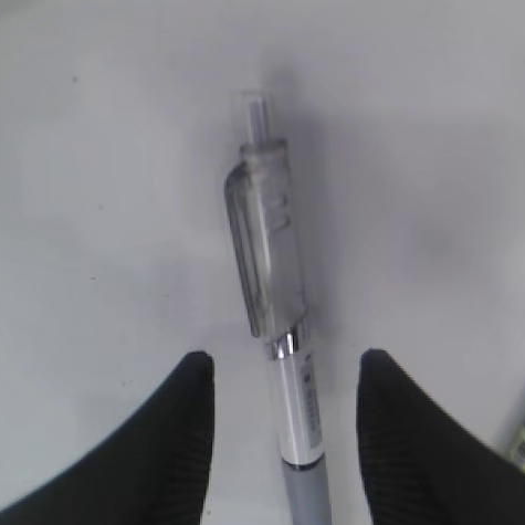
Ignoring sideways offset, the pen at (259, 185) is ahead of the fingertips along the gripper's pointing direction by 0.6 in.
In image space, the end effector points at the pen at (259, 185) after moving up.
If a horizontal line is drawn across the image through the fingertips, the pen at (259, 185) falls above it.
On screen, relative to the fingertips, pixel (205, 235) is higher.
